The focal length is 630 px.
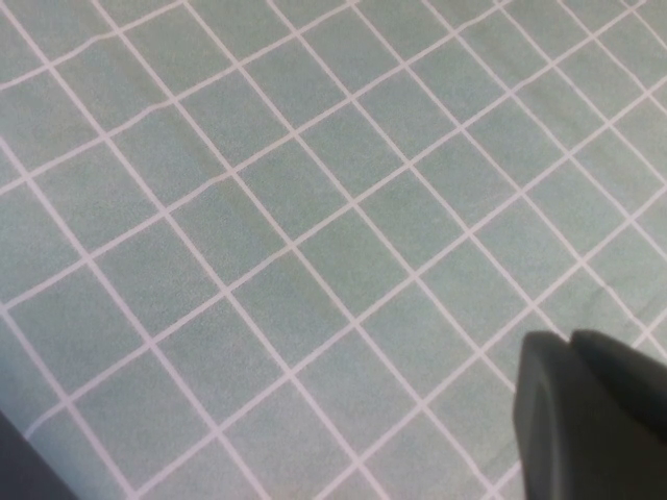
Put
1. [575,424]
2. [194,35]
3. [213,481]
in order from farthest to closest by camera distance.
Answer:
[194,35]
[213,481]
[575,424]

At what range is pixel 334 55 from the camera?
0.346 meters

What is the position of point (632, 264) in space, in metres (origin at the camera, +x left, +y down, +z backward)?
(-0.162, 0.004, -0.335)

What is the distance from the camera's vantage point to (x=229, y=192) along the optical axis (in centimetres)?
30.6

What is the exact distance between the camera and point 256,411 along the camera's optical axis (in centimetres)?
27.3

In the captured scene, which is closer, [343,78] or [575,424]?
[575,424]

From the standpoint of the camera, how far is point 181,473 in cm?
25.9

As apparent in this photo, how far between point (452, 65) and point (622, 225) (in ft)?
0.421

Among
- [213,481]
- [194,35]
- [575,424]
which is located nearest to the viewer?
[575,424]

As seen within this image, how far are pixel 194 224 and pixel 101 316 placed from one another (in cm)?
5.9

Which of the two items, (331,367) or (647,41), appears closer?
(331,367)

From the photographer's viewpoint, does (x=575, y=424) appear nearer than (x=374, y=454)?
Yes

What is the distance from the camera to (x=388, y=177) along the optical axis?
32.6 cm

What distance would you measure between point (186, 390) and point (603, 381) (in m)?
0.208

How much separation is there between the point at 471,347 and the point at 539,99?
155mm

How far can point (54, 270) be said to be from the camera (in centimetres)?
27.8

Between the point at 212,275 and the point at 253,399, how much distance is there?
0.060 m

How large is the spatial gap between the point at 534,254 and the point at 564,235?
0.072 ft

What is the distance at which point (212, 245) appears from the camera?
0.295 meters

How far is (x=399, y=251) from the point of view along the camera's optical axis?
0.312m

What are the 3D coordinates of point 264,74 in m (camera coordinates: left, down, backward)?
(0.032, -0.097, -0.333)

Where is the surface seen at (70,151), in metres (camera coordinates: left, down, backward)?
(0.120, -0.050, -0.299)

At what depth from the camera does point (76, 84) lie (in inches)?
12.26
